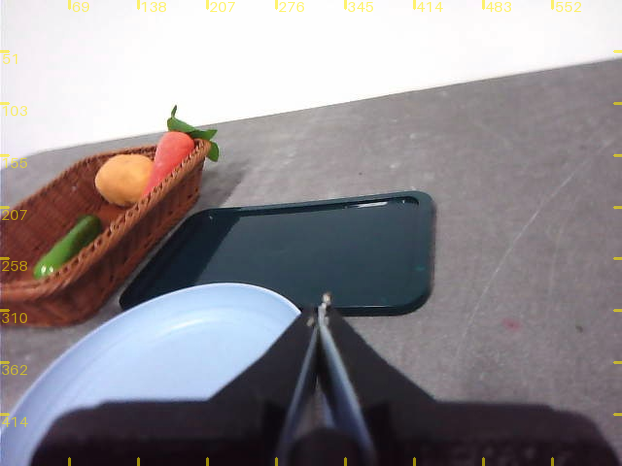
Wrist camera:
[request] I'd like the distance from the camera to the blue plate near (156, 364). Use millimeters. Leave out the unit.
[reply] 319
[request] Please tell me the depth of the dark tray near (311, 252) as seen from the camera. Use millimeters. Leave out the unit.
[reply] 386
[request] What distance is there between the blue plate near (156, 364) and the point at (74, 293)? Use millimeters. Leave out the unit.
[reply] 95
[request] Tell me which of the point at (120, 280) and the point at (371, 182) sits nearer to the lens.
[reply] point at (120, 280)
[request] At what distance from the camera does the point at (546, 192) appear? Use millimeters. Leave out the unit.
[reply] 383
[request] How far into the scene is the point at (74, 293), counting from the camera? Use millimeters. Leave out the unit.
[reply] 350
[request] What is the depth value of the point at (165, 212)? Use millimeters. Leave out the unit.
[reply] 456
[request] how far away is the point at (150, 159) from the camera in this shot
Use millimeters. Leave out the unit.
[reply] 543
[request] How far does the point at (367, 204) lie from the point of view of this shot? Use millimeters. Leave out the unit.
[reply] 435
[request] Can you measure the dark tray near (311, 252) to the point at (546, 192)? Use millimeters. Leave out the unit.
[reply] 211
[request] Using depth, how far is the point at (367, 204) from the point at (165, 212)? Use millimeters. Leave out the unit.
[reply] 209
